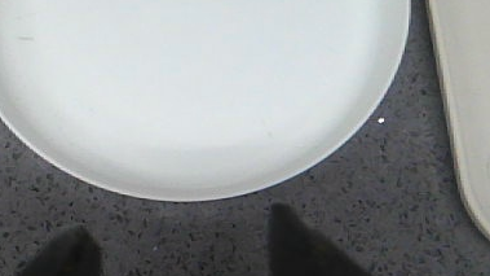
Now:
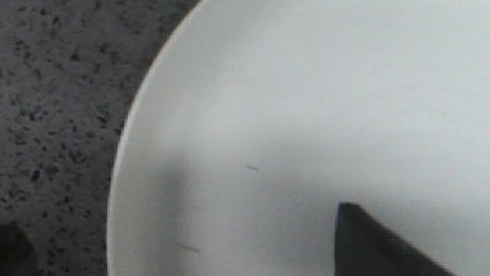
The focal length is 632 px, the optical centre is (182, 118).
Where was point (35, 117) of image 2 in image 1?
out of view
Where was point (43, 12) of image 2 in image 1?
out of view
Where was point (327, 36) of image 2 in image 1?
out of view
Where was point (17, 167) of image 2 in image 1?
out of view
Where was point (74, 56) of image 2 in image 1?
out of view
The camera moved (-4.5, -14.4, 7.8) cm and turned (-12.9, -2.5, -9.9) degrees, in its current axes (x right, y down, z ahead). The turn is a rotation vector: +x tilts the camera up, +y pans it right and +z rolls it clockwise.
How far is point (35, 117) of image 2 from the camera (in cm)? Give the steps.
In image 1: out of view, so can't triangulate
Depth by eye ≈ 19.4 cm
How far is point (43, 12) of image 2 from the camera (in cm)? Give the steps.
In image 1: out of view, so can't triangulate
Depth by eye ≈ 19.9 cm
